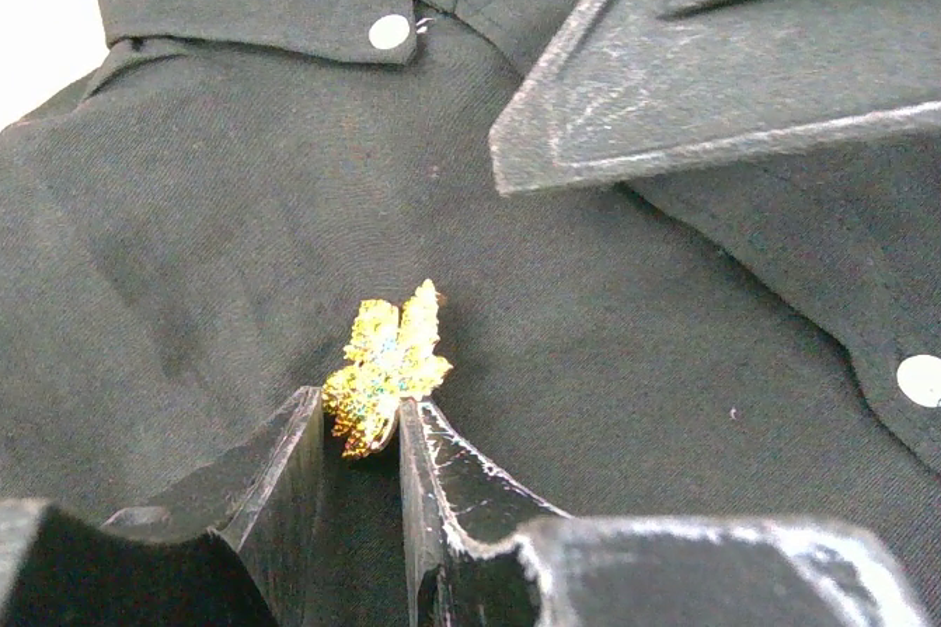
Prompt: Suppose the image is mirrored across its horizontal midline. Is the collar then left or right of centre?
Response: Left

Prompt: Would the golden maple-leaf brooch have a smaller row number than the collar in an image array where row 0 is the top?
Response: No

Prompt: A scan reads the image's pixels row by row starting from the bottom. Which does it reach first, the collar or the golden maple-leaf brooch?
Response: The golden maple-leaf brooch

